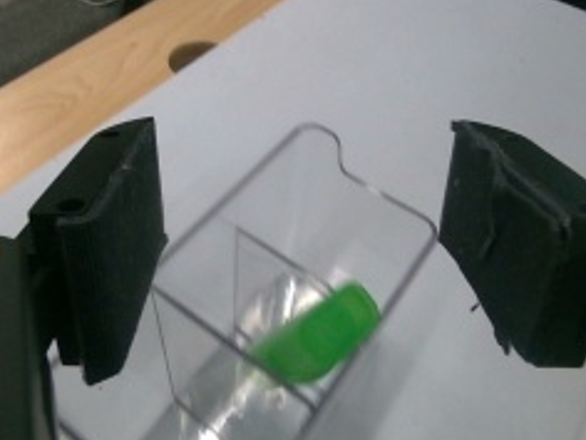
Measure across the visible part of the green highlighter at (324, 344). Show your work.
True size ≈ 1.5 cm
Opposite edges: (304, 314), (337, 363)
Size in the image = √((337 − 304)² + (363 − 314)²) = 59 px
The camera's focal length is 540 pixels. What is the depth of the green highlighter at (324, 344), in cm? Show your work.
Distance from the camera = focal length × true size ÷ size in the image = 540 × 1.5 ÷ 59 = 13.7 cm
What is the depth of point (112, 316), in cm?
8.5
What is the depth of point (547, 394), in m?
0.242
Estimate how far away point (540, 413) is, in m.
0.236
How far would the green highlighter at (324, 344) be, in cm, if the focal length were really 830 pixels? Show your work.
Distance from the camera = focal length × true size ÷ size in the image = 830 × 1.5 ÷ 59 = 21.1 cm
